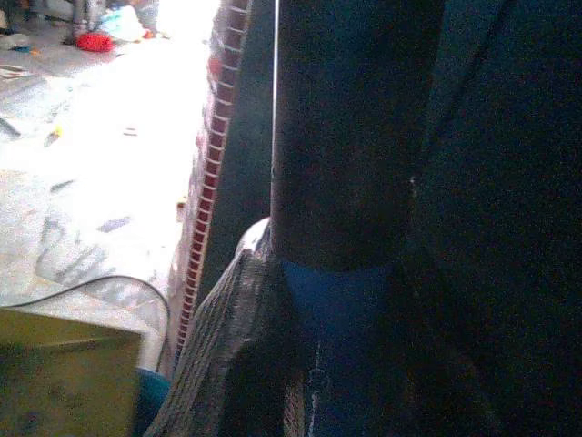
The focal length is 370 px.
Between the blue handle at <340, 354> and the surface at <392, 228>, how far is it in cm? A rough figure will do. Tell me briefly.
3 cm
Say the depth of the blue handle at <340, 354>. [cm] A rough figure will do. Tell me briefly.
About 7 cm.
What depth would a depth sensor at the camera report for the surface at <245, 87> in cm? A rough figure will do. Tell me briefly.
Estimated at 33 cm.
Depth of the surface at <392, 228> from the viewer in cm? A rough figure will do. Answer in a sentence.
That's 6 cm.
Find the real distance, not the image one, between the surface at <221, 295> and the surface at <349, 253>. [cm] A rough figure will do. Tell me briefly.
2 cm or so.
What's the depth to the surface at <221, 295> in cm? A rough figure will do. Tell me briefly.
Roughly 6 cm.
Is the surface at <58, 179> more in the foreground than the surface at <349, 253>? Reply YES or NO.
NO.
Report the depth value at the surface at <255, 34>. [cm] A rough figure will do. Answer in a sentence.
I'd say 30 cm.
